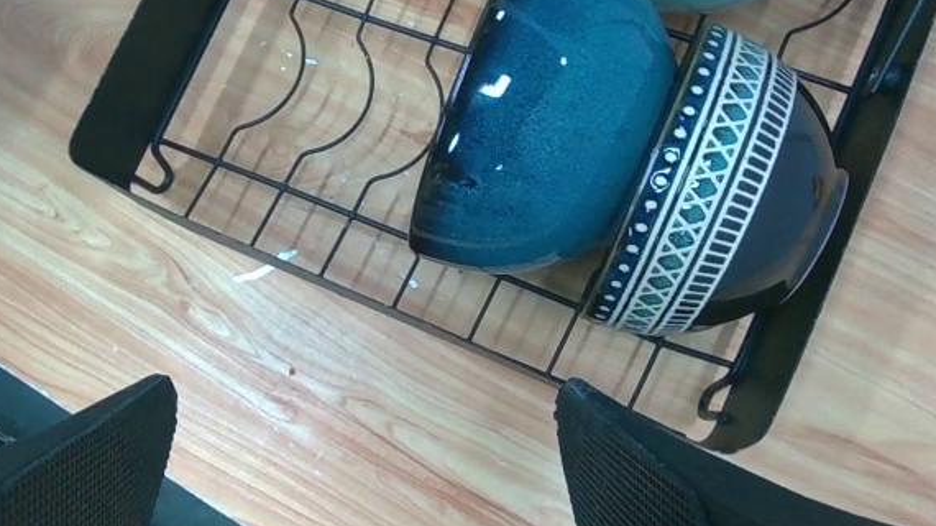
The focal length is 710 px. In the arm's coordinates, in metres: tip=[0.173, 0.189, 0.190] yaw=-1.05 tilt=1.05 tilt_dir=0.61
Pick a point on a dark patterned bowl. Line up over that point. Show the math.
Dark patterned bowl: at (738, 201)
Where the gripper would land: (439, 412)
Offset right in the image ≈ 0.099 m
Offset up in the image ≈ 0.058 m
Image right, in the arm's axes = (cos(yaw), sin(yaw)) = (cos(-1.05), sin(-1.05)) = (0.498, -0.867)
Image up, in the arm's axes = (-sin(yaw), cos(yaw)) = (0.867, 0.498)
Move = offset right × image right + offset up × image up = 0.099 × (0.498, -0.867) + 0.058 × (0.867, 0.498) = (0.100, -0.057) m
New position = tip + move = (0.173, 0.189) + (0.100, -0.057) = (0.273, 0.132) m
Length of the move = √(0.100² + (-0.057)²) = 0.115 m
Already lined up (within 0.02 m)? 0.115 ≥ 0.02, so no
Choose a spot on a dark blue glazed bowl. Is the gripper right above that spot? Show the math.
Dark blue glazed bowl: at (564, 83)
Where the gripper would land: (439, 412)
Offset right in the image ≈ 0.049 m
Offset up in the image ≈ 0.089 m
Image right, in the arm's axes = (cos(yaw), sin(yaw)) = (cos(-1.05), sin(-1.05)) = (0.498, -0.867)
Image up, in the arm's axes = (-sin(yaw), cos(yaw)) = (0.867, 0.498)
Move = offset right × image right + offset up × image up = 0.049 × (0.498, -0.867) + 0.089 × (0.867, 0.498) = (0.102, 0.002) m
New position = tip + move = (0.173, 0.189) + (0.102, 0.002) = (0.275, 0.191) m
Length of the move = √(0.102² + 0.002²) = 0.102 m
Lined up (within 0.02 m)? 0.102 ≥ 0.02, so no
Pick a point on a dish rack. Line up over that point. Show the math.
Dish rack: at (265, 110)
Where the gripper would land: (439, 412)
Offset right in the image ≈ -0.085 m
Offset up in the image ≈ 0.149 m
Image right, in the arm's axes = (cos(yaw), sin(yaw)) = (cos(-1.05), sin(-1.05)) = (0.498, -0.867)
Image up, in the arm's axes = (-sin(yaw), cos(yaw)) = (0.867, 0.498)
Move = offset right × image right + offset up × image up = -0.085 × (0.498, -0.867) + 0.149 × (0.867, 0.498) = (0.087, 0.148) m
New position = tip + move = (0.173, 0.189) + (0.087, 0.148) = (0.260, 0.337) m
Length of the move = √(0.087² + 0.148²) = 0.172 m
Already lined up (within 0.02 m)? 0.172 ≥ 0.02, so no
